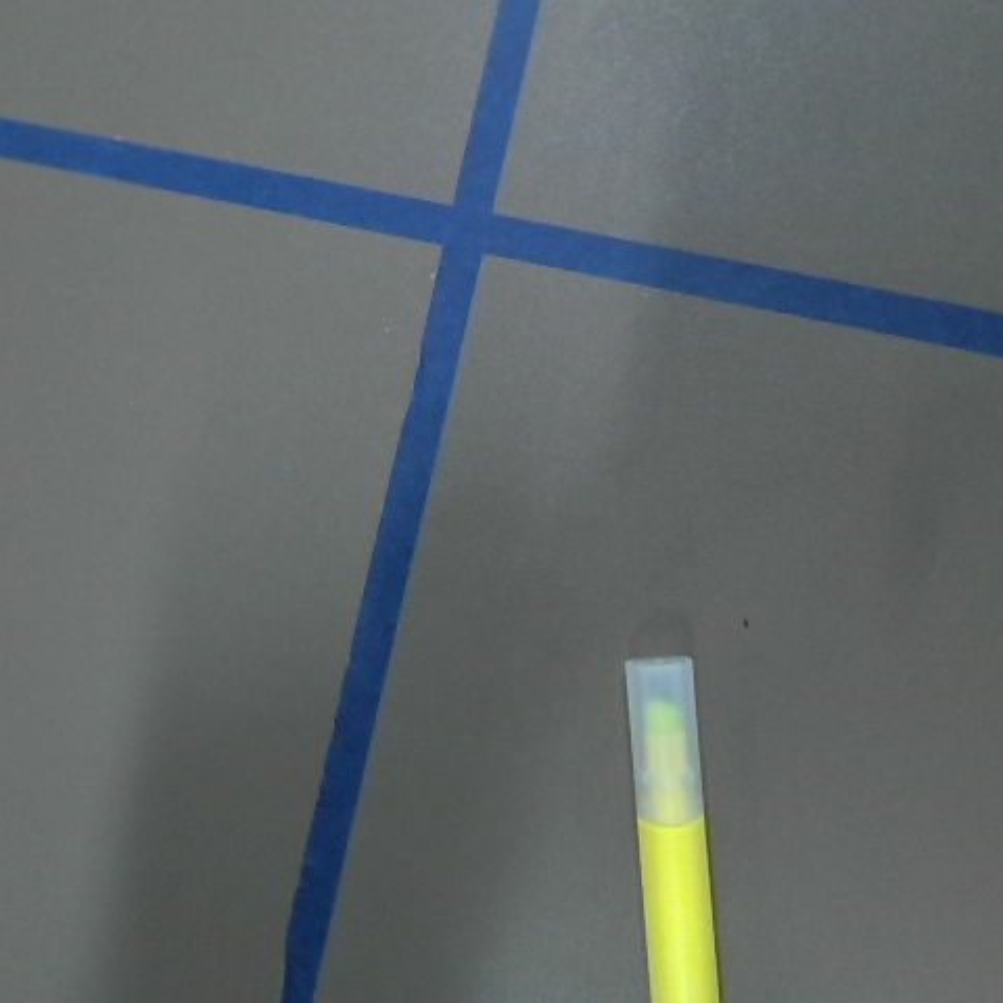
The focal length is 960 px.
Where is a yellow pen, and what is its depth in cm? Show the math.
Pixel: (663, 711)
Edge pixels: (637, 833), (706, 828)
Size in pixels = sqrt((706 - 637)^2 + (833 - 828)^2) = 69 px
Physical size: about 1.6 cm
Distance = focal length * physical size / size in pixels = 960 * 1.6 / 69 = 22.3 cm
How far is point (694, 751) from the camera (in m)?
0.23
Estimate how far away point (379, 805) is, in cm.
23.8
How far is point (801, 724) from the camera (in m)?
0.23
